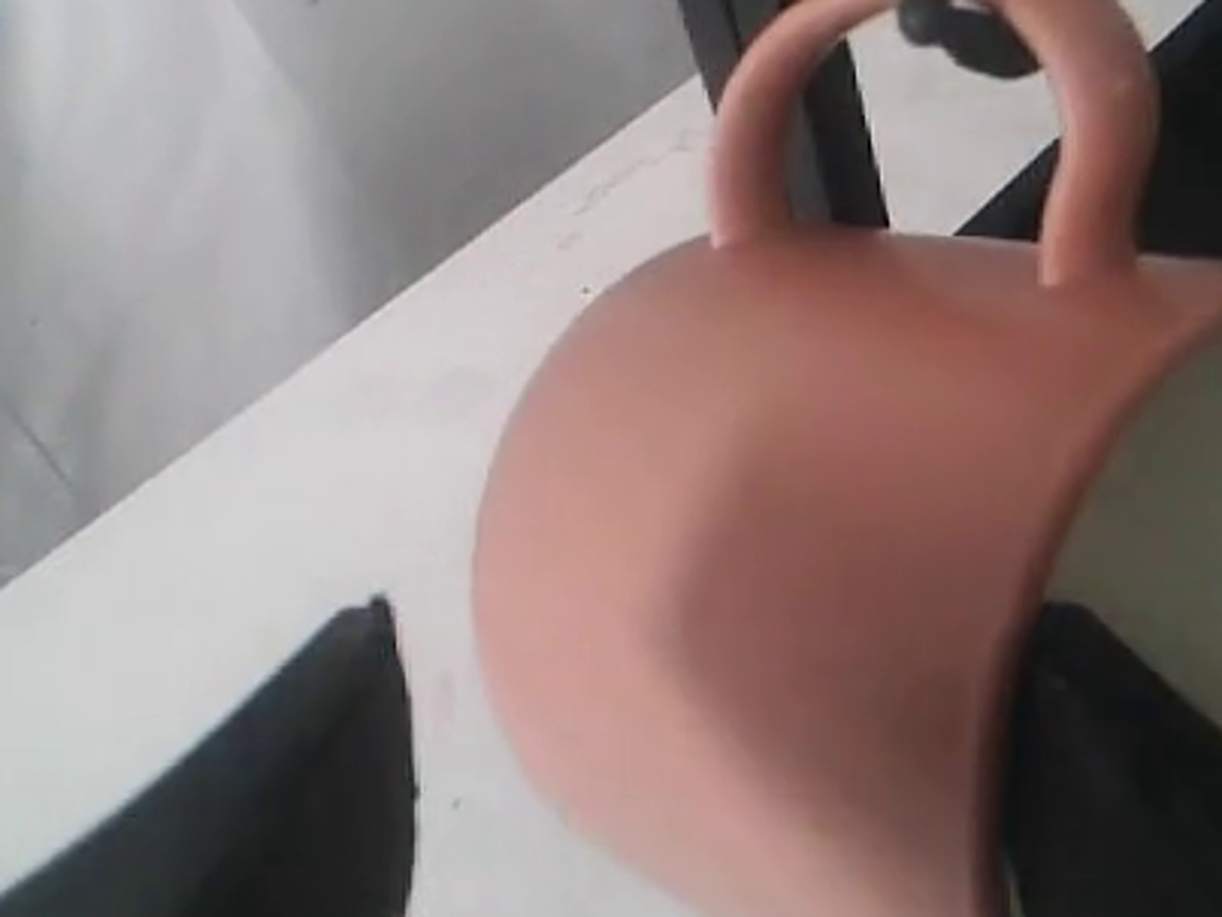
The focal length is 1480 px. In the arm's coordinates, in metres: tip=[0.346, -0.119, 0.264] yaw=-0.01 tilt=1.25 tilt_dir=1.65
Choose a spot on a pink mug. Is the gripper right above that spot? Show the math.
Pink mug: at (875, 561)
Going straight down, the gripper lands at: (732, 764)
Offset right in the picture ≈ 0.016 m
Offset up in the picture ≈ 0.007 m
Picture right, in the arm's axes = (cos(yaw), sin(yaw)) = (cos(-0.01), sin(-0.01)) = (1.000, -0.010)
Picture up, in the arm's axes = (-sin(yaw), cos(yaw)) = (0.010, 1.000)
Move = offset right × picture right + offset up × picture up = 0.016 × (1.000, -0.010) + 0.007 × (0.010, 1.000) = (0.016, 0.007) m
Target = tip + move = (0.346, -0.119) + (0.016, 0.007) = (0.362, -0.112) m
Length of the move = √(0.016² + 0.007²) = 0.017 m
Lined up (within 0.02 m)? 0.017 < 0.02, so yes
